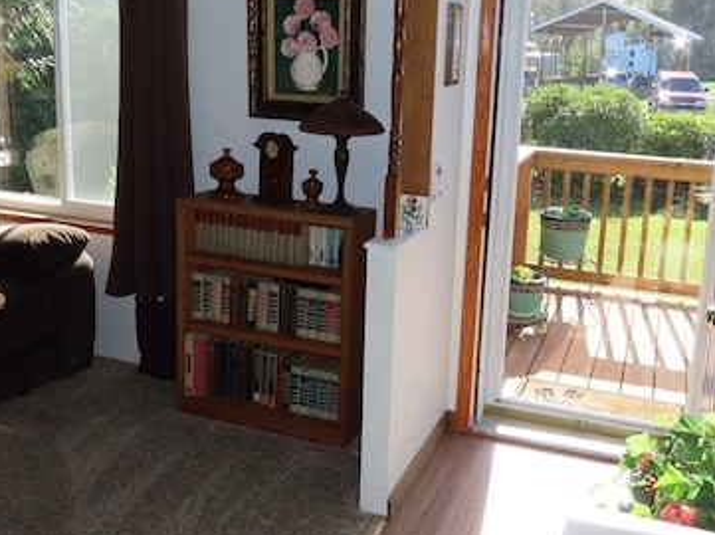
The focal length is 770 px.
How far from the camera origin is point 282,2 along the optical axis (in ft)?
9.91

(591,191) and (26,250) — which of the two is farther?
(591,191)

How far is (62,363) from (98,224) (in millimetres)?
646

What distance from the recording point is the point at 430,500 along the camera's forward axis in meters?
2.65

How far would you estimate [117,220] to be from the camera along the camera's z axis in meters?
3.34

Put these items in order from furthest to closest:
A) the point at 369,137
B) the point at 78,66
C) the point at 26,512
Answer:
the point at 78,66 → the point at 369,137 → the point at 26,512

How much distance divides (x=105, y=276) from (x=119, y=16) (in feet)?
3.99

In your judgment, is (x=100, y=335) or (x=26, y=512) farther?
(x=100, y=335)

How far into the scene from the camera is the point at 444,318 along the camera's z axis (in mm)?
2975

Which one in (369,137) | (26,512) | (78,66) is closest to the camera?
(26,512)

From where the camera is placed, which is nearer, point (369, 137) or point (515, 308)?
point (369, 137)

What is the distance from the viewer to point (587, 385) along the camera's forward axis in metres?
3.44

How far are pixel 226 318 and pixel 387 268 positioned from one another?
1.02 m

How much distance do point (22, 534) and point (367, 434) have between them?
106cm

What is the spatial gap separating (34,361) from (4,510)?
883 millimetres

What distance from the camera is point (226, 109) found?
10.7 feet

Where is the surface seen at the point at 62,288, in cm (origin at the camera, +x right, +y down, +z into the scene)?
(-126, 8, 340)

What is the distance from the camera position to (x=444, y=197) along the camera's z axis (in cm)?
275

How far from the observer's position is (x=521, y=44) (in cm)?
286

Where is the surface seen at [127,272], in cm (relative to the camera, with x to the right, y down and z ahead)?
(-98, 1, 338)

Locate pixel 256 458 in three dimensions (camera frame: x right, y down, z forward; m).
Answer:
(-0.36, 0.68, 2.88)

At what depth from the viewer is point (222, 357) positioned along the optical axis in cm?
315

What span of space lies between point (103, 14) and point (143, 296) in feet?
4.20
